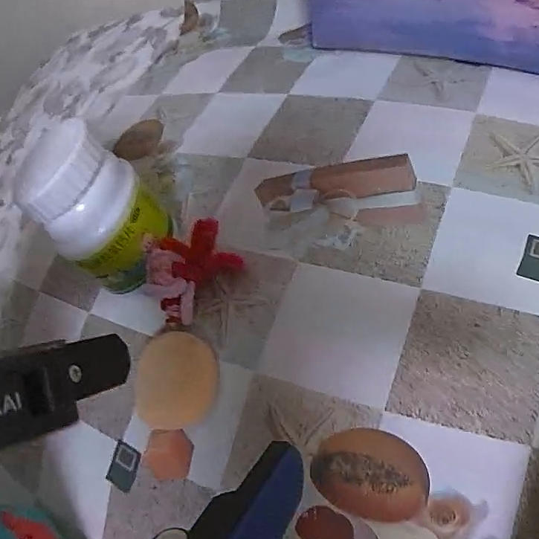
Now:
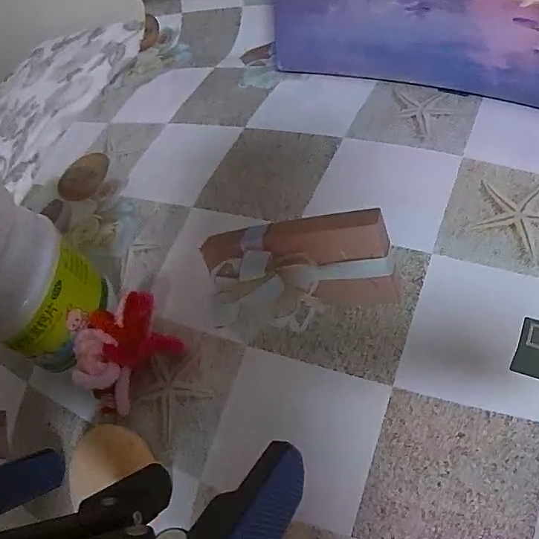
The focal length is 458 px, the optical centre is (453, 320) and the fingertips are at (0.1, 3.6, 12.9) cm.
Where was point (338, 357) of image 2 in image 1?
[375, 267]
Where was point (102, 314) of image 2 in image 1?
[171, 240]
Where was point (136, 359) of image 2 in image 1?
[201, 274]
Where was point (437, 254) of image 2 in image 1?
[456, 187]
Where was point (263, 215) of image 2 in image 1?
[309, 161]
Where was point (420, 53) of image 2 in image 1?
[438, 30]
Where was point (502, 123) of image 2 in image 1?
[509, 86]
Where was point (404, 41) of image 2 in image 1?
[425, 20]
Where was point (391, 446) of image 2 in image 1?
[419, 334]
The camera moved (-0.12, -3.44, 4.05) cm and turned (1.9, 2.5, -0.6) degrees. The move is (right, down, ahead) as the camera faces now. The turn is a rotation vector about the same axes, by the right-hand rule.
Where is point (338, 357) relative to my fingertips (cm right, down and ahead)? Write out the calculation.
Same point in image 1: (375, 267)
Lens distortion: small
Without the rotation = (375, 267) rotated by (-1.9, -2.5, 0.6) degrees = (355, 281)
Parallax in y = 281 − 357 = -76 px
Pixels from centre = 281 − 320 = -39 px
Depth = (focal length × move down − pixels from centre × move ahead) / parallax = (458 × (-3.44) − (-39) × 4.05) / (-76) = (-1575.52 − (-157.95)) / (-76) = -1417.57 / (-76) = 18.7 cm
Right of the camera = (x − centre x) × depth / focal length = (338 − 453) × 18.7 / 458 = -4.7 cm
Down from the camera = (y − centre y) × depth / focal length = (357 − 320) × 18.7 / 458 = 1.5 cm
Offset = (right, down, depth) − fingertips = (-4.7, 1.5, 18.7) − (0.1, 3.6, 12.9) = (-4.8, -2.1, 5.8) cm
Between the fingers? no
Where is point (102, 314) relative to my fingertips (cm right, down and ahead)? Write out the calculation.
Same point in image 1: (171, 240)
Lens distortion: too large to triangulate
Estimated depth ≈ 15.5 cm
Right of the camera ≈ -15.2 cm
Down from the camera ≈ -0.3 cm
Offset = (right, down, depth) − fingertips = (-15.2, -0.3, 15.5) − (0.1, 3.6, 12.9) = (-15.3, -3.9, 2.6) cm
Between the fingers? no
